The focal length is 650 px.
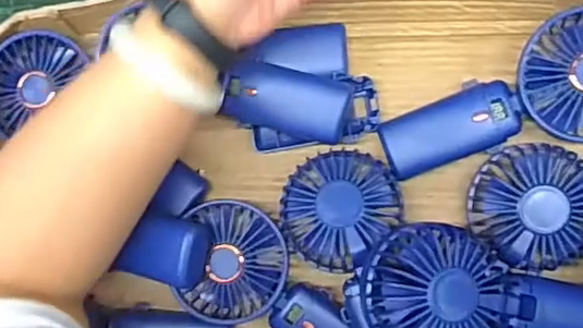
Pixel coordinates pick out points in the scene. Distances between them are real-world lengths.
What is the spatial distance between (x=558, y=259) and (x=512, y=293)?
0.137ft

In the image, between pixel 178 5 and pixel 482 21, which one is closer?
pixel 178 5

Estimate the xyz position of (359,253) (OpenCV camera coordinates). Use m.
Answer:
(0.045, 0.060, 0.428)

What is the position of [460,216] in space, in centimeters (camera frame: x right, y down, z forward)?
(12.2, 3.8, 46.6)

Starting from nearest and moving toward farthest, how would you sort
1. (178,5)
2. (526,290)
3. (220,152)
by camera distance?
(178,5) < (526,290) < (220,152)

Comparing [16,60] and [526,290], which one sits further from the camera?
[16,60]

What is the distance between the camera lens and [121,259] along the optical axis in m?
0.414

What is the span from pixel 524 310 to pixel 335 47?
225mm

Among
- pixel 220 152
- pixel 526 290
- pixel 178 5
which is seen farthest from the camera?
pixel 220 152

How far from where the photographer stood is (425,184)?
0.478m

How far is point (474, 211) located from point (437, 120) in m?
0.070

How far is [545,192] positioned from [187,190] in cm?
24.7

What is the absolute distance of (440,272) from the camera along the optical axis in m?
0.380

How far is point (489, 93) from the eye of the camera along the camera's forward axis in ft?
1.473

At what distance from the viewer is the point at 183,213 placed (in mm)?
459

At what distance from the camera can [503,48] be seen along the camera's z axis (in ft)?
1.544

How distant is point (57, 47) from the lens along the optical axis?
1.586 ft

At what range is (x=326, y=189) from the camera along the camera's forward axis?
442 mm

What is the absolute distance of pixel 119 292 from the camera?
501 millimetres

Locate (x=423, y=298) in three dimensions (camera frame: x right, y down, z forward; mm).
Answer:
(79, 81, 382)

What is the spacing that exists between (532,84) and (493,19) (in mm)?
56

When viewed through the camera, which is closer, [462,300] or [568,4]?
[462,300]

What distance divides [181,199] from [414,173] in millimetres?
168
